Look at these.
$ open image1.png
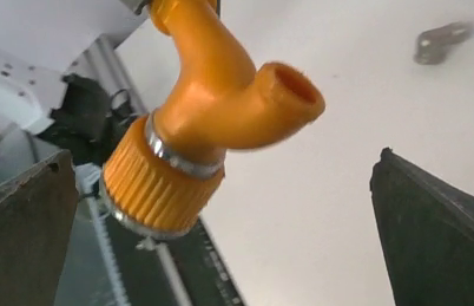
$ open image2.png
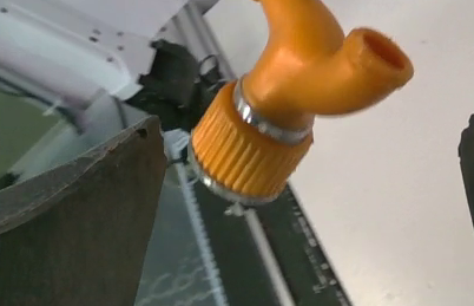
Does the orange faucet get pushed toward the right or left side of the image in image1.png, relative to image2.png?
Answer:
left
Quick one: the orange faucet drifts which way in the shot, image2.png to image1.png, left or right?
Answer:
left
